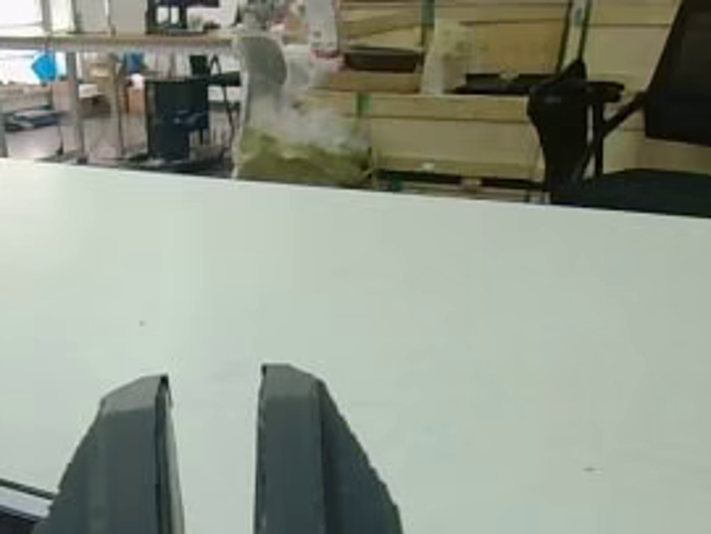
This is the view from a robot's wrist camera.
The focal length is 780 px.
Seen from the camera, point (401, 495) lies at a depth of 27.9 cm.
The camera sees point (151, 256) at a depth of 54.9 cm.
Of point (293, 130) and point (190, 356), the more distant from the viewpoint is point (293, 130).
The depth of point (709, 140) is 253.9 cm.
From where the picture was taken, point (96, 90) is about 418.5 cm away.
Along the camera's viewing axis, point (161, 219) is 64.4 cm out.
